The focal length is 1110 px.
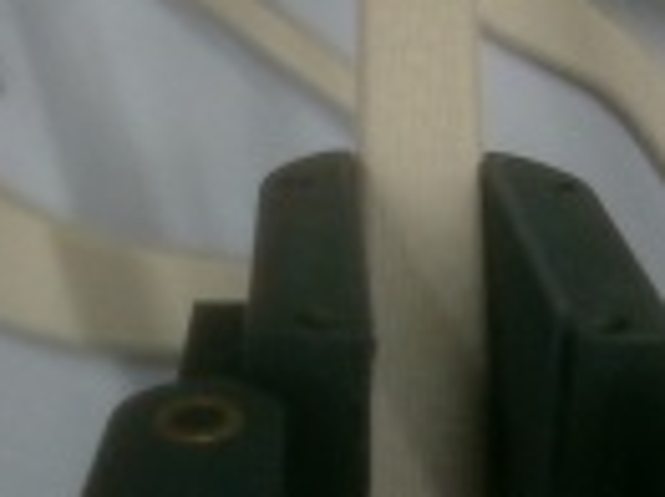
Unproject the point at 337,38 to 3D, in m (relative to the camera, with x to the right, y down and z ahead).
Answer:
(0.001, -0.037, 0.192)

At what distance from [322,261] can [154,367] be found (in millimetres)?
101

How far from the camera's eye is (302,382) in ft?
0.244

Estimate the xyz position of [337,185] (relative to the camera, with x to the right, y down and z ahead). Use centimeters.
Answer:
(0.0, -0.6, 9.9)

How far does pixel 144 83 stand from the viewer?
188 mm

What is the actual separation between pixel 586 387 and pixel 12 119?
0.443 ft

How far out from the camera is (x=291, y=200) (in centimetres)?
9.5

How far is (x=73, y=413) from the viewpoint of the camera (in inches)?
6.99

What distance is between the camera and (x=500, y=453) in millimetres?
90

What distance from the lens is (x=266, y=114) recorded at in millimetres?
188

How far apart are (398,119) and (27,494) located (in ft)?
0.337

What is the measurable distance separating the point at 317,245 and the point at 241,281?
0.096 m

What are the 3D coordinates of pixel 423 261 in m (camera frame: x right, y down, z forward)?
(0.008, 0.001, 0.096)

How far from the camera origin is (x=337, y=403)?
2.95 inches

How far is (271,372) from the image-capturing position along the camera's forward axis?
7.5 cm

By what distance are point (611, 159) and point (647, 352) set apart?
4.85 inches

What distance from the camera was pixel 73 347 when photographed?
0.179 m
